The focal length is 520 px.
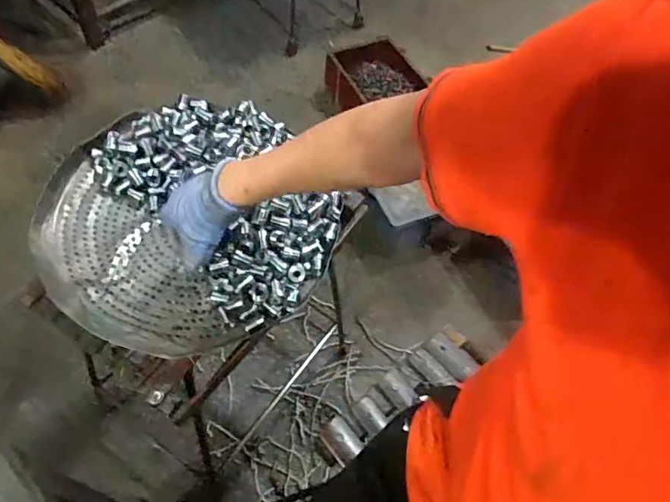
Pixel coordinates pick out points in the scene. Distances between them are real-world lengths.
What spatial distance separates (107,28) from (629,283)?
2.092 meters

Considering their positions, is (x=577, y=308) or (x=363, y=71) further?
(x=363, y=71)

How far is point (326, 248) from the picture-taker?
2.249 ft

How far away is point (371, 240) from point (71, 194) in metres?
0.918

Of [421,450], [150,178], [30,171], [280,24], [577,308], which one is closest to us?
[577,308]

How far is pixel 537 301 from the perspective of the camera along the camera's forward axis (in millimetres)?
252

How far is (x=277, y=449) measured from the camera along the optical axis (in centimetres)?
119.0

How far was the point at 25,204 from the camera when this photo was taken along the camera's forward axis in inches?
64.00

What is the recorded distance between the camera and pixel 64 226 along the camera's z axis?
0.681 metres

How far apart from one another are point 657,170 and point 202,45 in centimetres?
199.4

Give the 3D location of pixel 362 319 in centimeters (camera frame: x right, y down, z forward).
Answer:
(7.5, 18.3, 139.0)

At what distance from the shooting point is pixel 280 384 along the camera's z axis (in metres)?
1.265

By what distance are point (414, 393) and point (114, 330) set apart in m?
0.377

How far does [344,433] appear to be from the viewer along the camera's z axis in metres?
0.639

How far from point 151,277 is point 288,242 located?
183mm

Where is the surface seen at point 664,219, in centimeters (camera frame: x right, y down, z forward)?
(11.7, -1.1, 18.5)

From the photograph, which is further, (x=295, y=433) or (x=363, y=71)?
(x=363, y=71)

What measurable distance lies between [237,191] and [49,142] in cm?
145.5

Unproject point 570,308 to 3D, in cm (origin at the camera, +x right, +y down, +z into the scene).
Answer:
(10.4, 2.6, 22.9)

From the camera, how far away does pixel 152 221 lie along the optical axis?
706mm

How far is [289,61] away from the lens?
6.444ft

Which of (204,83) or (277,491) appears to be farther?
(204,83)

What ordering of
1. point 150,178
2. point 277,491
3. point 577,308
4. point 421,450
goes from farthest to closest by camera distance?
point 277,491, point 150,178, point 421,450, point 577,308
